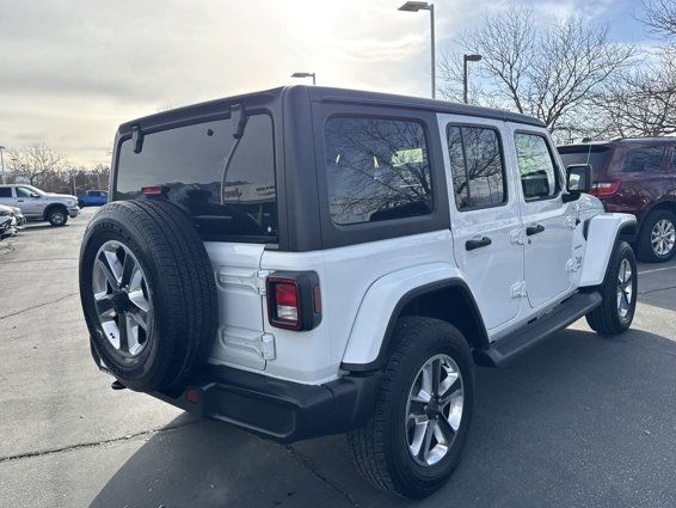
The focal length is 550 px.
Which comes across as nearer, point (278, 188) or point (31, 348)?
point (278, 188)

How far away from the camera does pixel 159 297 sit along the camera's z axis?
238cm

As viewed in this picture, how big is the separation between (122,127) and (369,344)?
80.9 inches

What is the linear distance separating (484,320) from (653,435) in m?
1.24

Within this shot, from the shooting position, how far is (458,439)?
2946 millimetres

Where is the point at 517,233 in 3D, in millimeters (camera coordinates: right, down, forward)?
(1184, -134, 3670)

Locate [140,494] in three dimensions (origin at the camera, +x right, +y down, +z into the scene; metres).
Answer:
(-1.04, 1.27, 2.87)

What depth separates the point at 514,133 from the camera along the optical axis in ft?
12.9

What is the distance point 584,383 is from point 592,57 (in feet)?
68.8

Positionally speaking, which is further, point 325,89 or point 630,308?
point 630,308

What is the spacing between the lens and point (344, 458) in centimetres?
319

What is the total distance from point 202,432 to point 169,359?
1312mm

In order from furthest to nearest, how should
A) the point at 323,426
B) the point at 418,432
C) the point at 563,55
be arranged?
1. the point at 563,55
2. the point at 418,432
3. the point at 323,426

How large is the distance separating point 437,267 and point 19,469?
2654 millimetres

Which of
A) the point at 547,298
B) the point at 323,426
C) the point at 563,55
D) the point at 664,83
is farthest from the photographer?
the point at 563,55

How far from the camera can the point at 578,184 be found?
14.6 ft

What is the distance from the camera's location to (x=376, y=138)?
108 inches

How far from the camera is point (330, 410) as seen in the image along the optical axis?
7.59 feet

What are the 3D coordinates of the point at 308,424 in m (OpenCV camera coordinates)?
(-0.12, 0.71, 2.28)

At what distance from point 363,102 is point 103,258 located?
4.91 ft

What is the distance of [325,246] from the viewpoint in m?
2.37

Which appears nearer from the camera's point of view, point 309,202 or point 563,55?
point 309,202

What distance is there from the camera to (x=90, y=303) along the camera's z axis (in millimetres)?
2855
